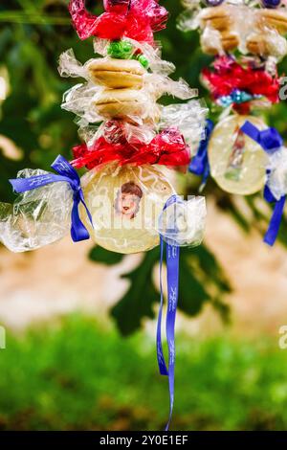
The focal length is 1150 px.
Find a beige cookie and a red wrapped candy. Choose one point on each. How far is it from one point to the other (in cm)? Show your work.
Beige cookie: at (123, 103), depth ≈ 98.8 cm
Red wrapped candy: at (134, 151), depth ≈ 100.5 cm
Offset in the image plane ≈ 4.1 cm
Depth offset = 100.5 - 98.8 = 1.7 cm
Total distance = √(offset in the image plane² + depth offset²) = √(4.1² + 1.7²) = 4.4 cm
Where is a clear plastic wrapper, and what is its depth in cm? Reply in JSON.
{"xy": [117, 90], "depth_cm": 99.0}
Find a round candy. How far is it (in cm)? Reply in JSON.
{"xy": [125, 206], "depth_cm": 100.3}
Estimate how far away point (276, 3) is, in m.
1.136
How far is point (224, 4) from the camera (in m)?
1.155
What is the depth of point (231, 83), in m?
1.186
